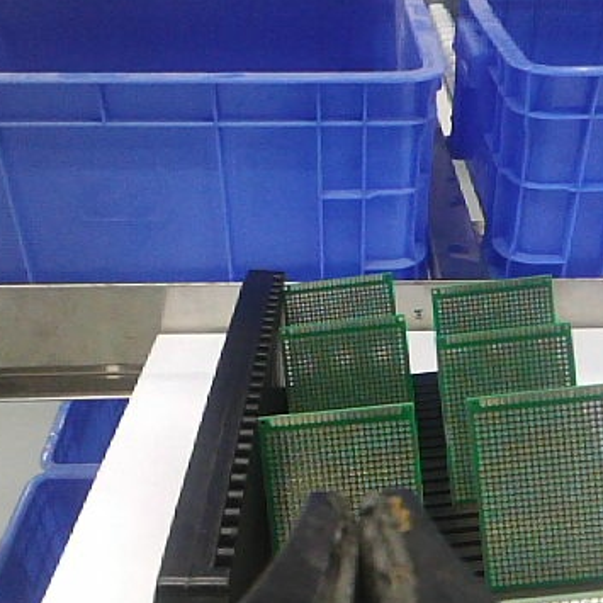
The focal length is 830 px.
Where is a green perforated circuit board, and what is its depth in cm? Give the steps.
Location: (552, 449)
Edges: (547, 391), (566, 581)
Span in the image = sqrt((566 - 547)^2 + (581 - 391)^2) = 191 px
Physical span ≈ 7.5 cm
Distance = focal length * physical span / span in the image = 830 * 7.5 / 191 = 32.6 cm
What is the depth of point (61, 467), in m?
0.964
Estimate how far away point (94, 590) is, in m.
0.362
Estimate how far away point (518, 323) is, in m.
0.412
